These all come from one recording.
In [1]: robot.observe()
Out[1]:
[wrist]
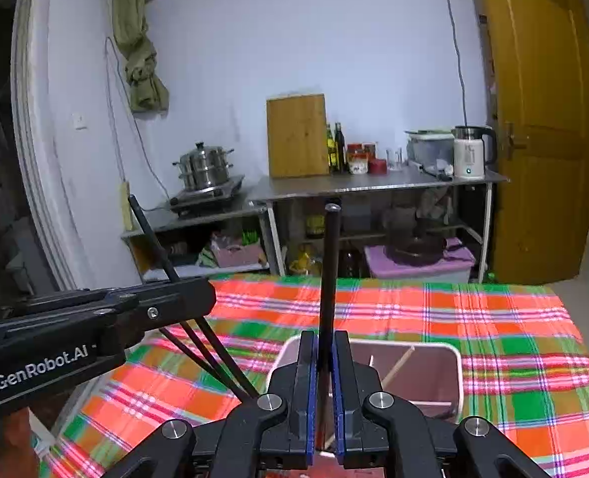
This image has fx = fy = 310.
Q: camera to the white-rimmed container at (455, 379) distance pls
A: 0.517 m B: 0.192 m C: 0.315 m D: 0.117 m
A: B
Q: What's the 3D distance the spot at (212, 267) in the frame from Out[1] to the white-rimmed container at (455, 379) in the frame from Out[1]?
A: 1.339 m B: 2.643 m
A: A
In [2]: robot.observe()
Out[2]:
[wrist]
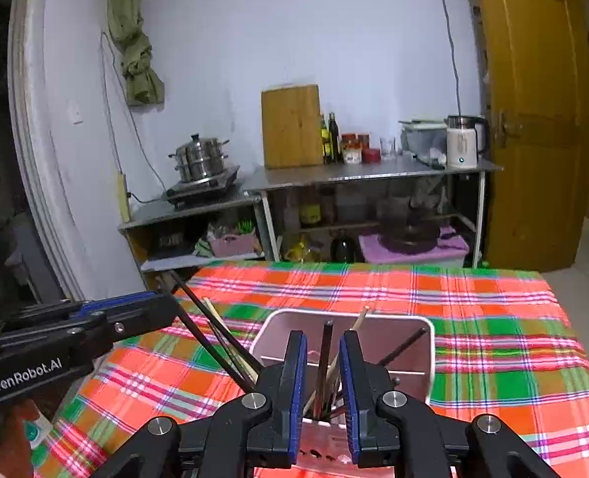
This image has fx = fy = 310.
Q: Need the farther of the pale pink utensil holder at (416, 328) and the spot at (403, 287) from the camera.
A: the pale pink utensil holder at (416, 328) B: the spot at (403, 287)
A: B
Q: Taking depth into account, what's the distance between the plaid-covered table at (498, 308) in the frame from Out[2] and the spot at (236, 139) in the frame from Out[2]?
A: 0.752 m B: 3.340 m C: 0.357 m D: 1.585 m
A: D
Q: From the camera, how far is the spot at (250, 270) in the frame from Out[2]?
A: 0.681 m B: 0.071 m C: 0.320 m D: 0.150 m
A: A
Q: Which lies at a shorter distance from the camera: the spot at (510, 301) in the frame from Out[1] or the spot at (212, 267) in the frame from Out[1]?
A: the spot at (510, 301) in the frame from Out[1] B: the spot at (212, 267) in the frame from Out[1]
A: A
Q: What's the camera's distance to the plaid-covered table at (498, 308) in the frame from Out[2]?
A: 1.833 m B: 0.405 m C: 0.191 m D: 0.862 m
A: B
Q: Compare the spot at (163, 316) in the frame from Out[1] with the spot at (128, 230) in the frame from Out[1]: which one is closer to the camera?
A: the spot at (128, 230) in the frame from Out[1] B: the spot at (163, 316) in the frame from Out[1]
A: B
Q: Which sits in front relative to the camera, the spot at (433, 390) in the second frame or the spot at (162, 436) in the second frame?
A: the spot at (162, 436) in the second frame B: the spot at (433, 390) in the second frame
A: A
